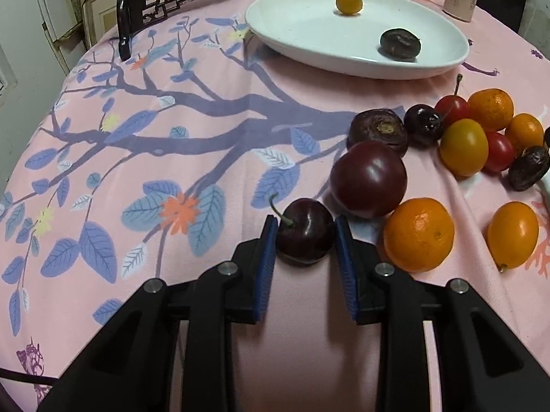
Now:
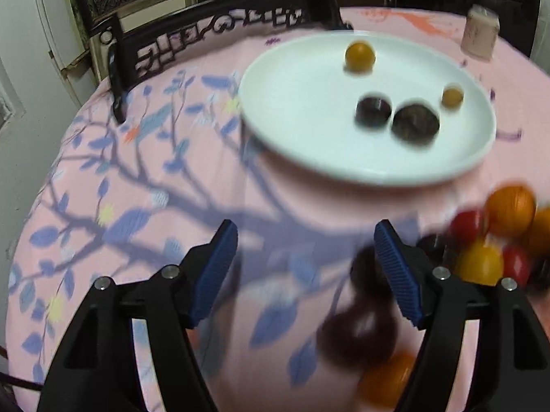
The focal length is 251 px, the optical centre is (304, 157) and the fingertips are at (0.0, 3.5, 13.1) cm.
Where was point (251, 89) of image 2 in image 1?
[255, 14]
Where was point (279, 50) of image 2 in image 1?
out of view
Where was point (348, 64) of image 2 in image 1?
[339, 5]
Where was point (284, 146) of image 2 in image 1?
[287, 44]
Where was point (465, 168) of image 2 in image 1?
[441, 68]
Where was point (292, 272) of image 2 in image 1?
[294, 141]
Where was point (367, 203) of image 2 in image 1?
[359, 95]
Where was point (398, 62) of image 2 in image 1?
[383, 6]
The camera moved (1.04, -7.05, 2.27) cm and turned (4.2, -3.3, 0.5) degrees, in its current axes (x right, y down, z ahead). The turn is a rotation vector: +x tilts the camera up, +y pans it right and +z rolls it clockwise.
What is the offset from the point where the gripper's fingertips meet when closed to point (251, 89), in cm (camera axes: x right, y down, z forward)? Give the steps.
Match in image 1: (255, 14)
Lens distortion: too large to triangulate
Estimated depth ≈ 23.0 cm
Right of the camera ≈ -5.1 cm
Down from the camera ≈ -6.5 cm
From the fingertips = (right, down, depth) − fingertips = (-5.1, -6.5, 23.0) − (0.0, 3.5, 13.1) = (-5.1, -10.0, 9.9) cm
Between the fingers? no
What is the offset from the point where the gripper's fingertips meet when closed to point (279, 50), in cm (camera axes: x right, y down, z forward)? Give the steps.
Match in image 1: out of view, so can't triangulate
Estimated depth ≈ 28.0 cm
Right of the camera ≈ -3.0 cm
Down from the camera ≈ -12.8 cm
From the fingertips = (right, down, depth) − fingertips = (-3.0, -12.8, 28.0) − (0.0, 3.5, 13.1) = (-3.0, -16.3, 14.9) cm
Between the fingers? no
